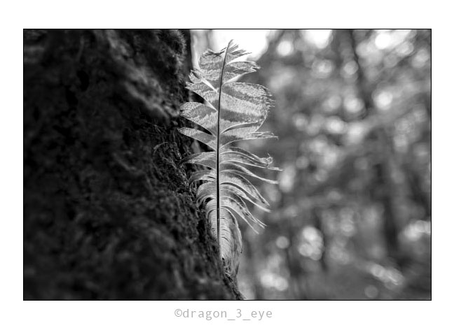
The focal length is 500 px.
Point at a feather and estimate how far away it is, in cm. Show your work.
Pixel: (220, 135)
Edges: (228, 42), (230, 273)
Size in pixels = sqrt((230 - 228)^2 + (273 - 42)^2) = 231 px
Real size ≈ 13.5 cm
Depth = focal length * real size / size in pixels = 500 * 13.5 / 231 = 29.2 cm
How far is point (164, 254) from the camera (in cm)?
23.0
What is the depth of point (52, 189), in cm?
23.1
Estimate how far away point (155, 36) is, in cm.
28.0
